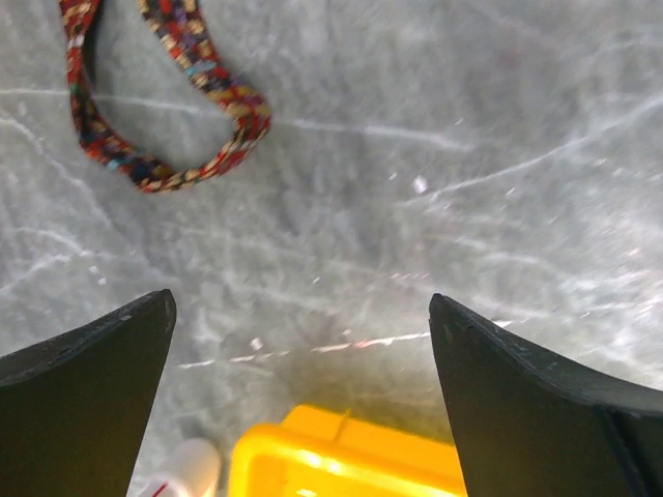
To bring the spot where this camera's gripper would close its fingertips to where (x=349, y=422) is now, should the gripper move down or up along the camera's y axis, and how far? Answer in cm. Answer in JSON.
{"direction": "down", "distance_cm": 8.5}

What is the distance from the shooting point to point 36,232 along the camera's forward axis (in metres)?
0.320

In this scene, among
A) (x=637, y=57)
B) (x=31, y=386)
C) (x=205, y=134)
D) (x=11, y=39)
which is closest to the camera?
(x=31, y=386)

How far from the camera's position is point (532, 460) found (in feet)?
0.257

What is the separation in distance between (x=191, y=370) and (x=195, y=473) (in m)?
0.066

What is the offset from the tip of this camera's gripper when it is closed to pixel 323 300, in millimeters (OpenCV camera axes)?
(5, 13, 123)

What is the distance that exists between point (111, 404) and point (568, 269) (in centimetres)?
22.1

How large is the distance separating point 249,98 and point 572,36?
168mm

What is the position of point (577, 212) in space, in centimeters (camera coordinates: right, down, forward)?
(12.5, -1.8, 23.0)

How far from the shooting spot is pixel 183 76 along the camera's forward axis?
0.271 meters

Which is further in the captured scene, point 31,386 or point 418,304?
point 418,304

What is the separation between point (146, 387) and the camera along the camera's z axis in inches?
4.91

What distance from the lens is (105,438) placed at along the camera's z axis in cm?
10.0

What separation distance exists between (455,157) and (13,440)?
0.221 meters

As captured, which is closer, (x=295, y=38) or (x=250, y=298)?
(x=295, y=38)

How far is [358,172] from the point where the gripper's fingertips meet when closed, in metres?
0.124

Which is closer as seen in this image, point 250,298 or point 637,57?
point 637,57

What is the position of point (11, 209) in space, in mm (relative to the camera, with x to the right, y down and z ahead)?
(-237, -29, 322)

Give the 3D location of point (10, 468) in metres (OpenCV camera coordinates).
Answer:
(-0.051, 0.035, 0.069)

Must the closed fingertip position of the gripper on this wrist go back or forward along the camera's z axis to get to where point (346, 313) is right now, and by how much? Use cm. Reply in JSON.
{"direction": "forward", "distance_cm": 12.0}

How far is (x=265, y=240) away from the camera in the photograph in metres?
0.275

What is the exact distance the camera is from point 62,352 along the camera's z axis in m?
0.088

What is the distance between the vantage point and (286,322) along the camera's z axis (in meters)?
0.280

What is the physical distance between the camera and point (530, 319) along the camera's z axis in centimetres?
24.4

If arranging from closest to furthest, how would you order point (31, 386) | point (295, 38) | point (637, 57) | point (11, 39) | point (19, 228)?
point (31, 386) < point (637, 57) < point (295, 38) < point (11, 39) < point (19, 228)

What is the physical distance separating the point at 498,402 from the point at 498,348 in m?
0.011

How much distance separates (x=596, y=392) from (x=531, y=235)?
0.588 ft
